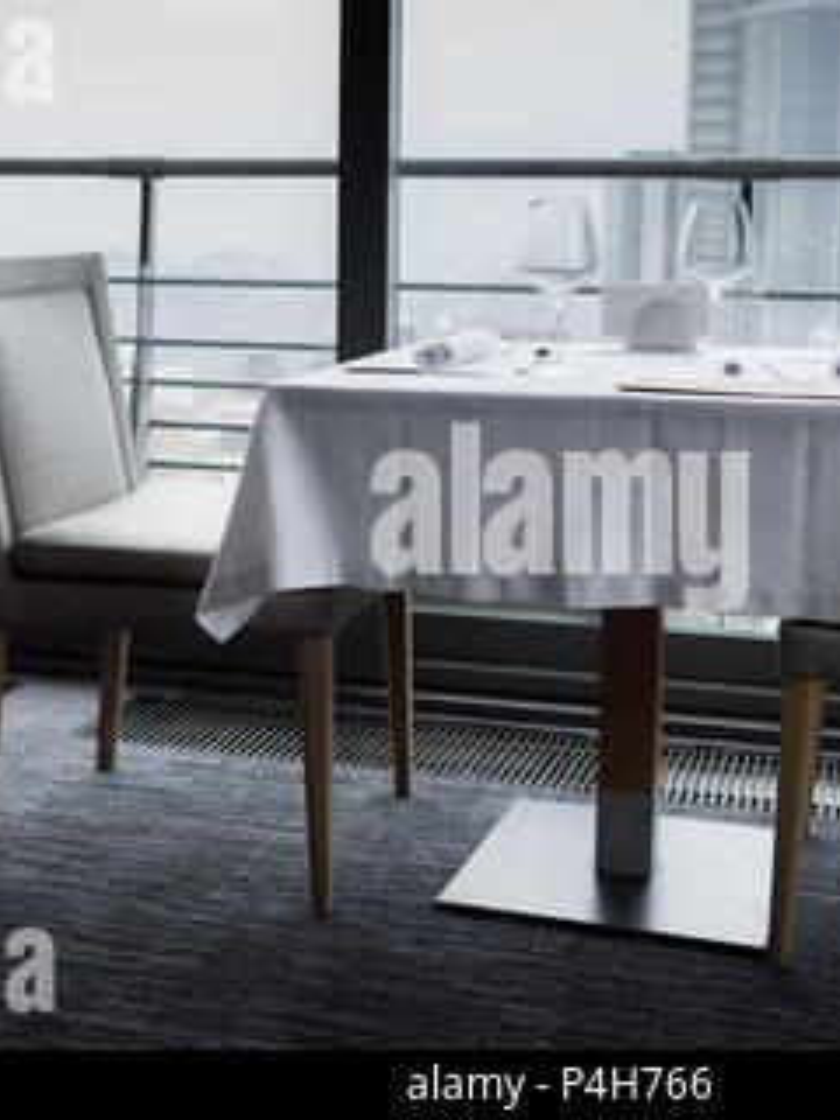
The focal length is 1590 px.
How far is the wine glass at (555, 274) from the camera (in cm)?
229.7
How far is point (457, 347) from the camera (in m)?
2.207
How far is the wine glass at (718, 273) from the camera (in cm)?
234.4
